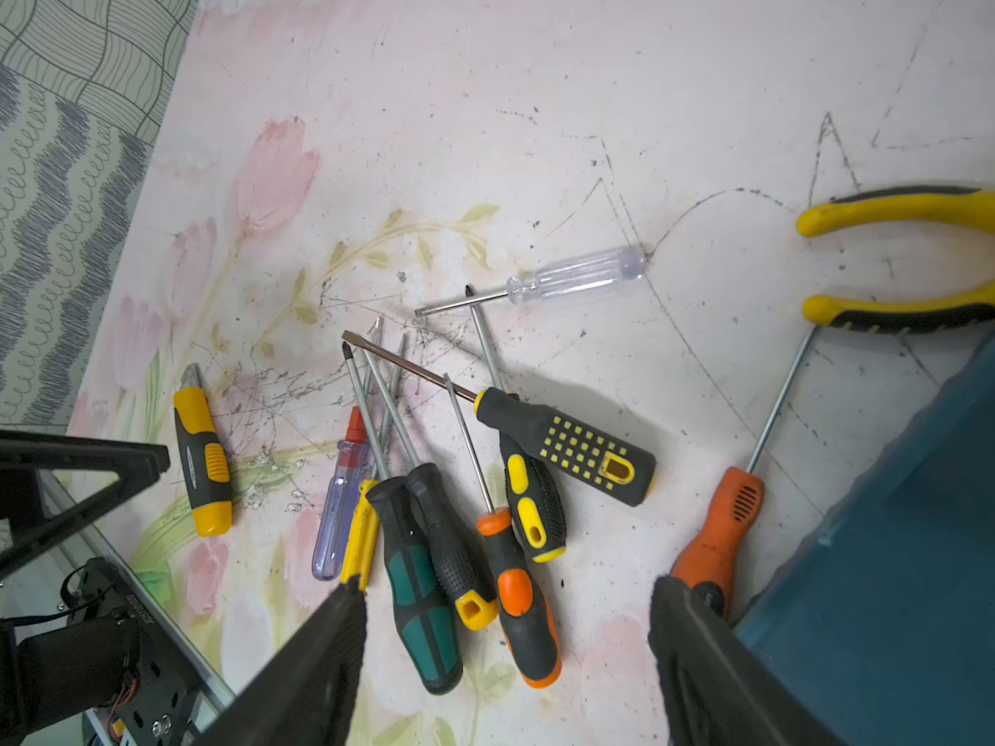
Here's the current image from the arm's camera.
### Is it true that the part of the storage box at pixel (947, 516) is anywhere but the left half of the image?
Yes.

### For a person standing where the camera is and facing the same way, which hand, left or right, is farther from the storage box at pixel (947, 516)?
Left.

